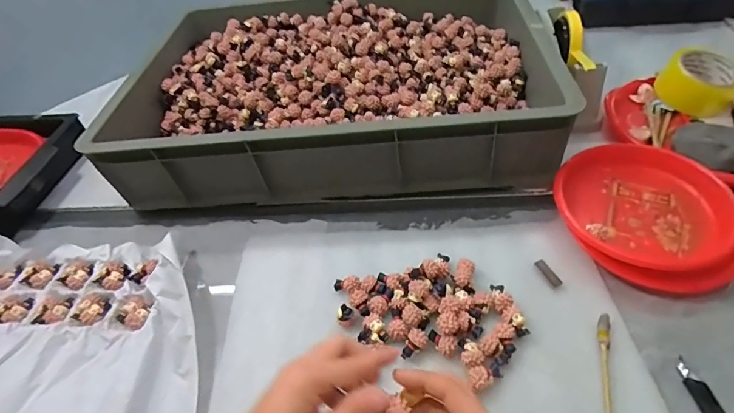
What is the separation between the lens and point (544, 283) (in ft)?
1.437

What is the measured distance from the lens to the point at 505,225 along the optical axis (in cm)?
50.5

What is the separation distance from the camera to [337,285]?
1.542 ft

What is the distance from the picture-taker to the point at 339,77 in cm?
63.0

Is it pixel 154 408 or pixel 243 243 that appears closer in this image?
pixel 154 408

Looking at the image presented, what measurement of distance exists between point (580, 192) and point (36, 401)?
1.990ft

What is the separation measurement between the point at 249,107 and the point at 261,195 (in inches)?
5.40

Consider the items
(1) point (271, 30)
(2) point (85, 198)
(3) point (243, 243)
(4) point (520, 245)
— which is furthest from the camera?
(1) point (271, 30)

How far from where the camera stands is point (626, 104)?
2.042 feet

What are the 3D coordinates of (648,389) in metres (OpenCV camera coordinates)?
(0.248, 0.160, 0.360)

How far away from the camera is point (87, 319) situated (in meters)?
0.465

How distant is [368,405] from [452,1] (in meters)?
0.704

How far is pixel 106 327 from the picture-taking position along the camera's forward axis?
1.511 ft

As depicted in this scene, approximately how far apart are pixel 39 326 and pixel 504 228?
0.529m

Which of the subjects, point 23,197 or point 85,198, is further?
point 85,198

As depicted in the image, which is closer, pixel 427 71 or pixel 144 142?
pixel 144 142

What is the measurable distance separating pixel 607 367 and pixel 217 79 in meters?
0.653

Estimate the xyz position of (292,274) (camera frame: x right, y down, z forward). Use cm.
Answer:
(-8.6, 7.9, 49.1)

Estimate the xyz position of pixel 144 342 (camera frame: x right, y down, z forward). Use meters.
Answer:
(-0.228, 0.139, 0.442)

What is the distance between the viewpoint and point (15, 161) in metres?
0.703

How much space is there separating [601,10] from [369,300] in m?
0.725

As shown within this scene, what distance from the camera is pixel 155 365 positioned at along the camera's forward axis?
1.395ft

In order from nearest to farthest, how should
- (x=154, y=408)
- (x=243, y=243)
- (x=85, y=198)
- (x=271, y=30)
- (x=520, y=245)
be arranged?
(x=154, y=408)
(x=520, y=245)
(x=243, y=243)
(x=85, y=198)
(x=271, y=30)
